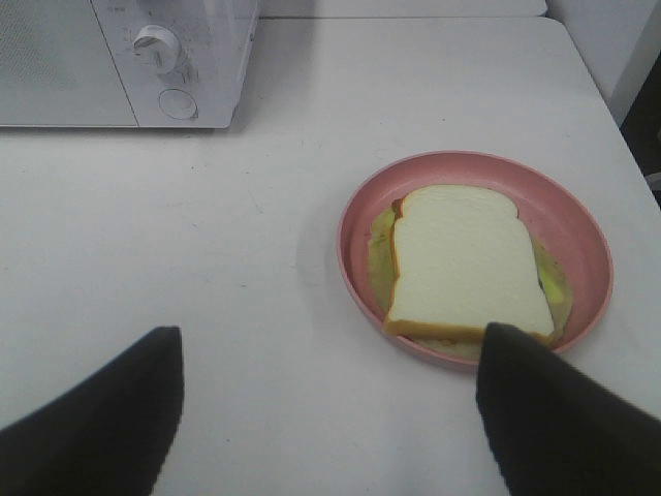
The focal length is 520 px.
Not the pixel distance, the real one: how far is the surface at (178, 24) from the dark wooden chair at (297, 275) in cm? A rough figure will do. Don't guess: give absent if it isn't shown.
absent
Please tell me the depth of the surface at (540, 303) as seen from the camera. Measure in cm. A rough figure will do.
Close to 35 cm.
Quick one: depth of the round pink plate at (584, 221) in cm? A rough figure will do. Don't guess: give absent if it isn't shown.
Looks like 42 cm.
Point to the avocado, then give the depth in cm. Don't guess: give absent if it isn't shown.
absent
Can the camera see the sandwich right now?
Yes
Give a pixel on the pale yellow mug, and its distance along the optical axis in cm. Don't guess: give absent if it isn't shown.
absent
